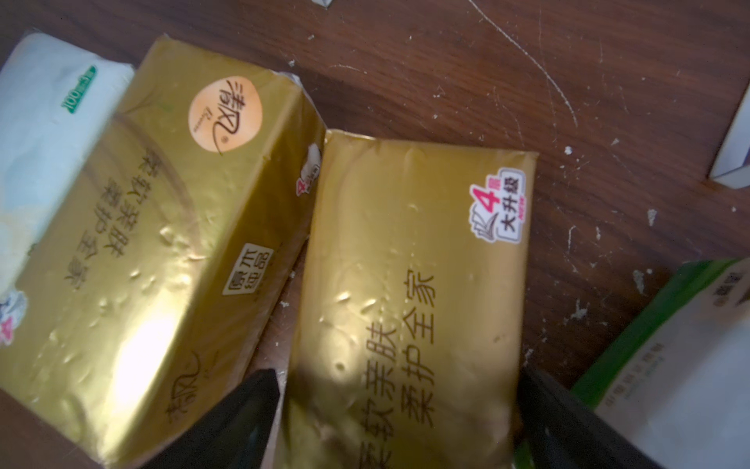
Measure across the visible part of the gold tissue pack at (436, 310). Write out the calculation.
Real size: about 7.4 cm
Edge pixels: (301, 299), (522, 317)
Size in the image = sqrt((522 - 301)^2 + (317 - 299)^2) = 222 px
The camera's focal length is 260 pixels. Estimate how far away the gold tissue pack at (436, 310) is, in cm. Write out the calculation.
Depth = focal length * real size / size in the image = 260 * 7.4 / 222 = 8.7 cm
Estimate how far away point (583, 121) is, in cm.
17.1
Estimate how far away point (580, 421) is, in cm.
6.9
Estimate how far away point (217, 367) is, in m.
0.129
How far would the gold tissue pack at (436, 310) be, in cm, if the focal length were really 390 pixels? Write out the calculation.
Depth = focal length * real size / size in the image = 390 * 7.4 / 222 = 13.0 cm
